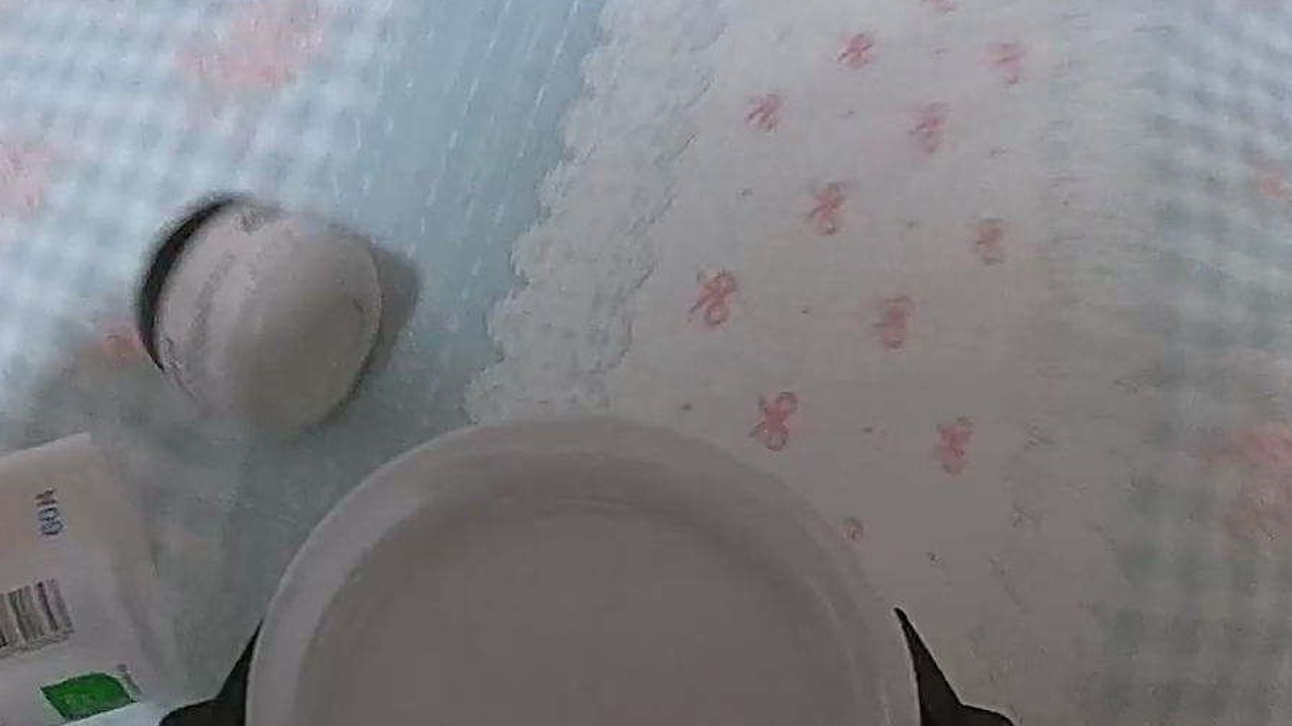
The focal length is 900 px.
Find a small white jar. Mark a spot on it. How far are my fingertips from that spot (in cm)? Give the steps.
Where the fingertips would meet: at (588, 639), depth ≈ 12.9 cm
Small white jar: at (260, 309), depth ≈ 19.8 cm
Forward = object depth - fingertip depth = 19.8 - 12.9 = 6.9 cm
Right of the fingertips ≈ -7.6 cm
Down from the fingertips ≈ -5.6 cm
Distance = √(forward² + right² + down²) = √(6.9² + (-7.6)² + (-5.6)²) = 11.7 cm
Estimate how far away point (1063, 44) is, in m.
0.24
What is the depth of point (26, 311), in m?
0.25
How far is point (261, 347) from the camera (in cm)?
20.1
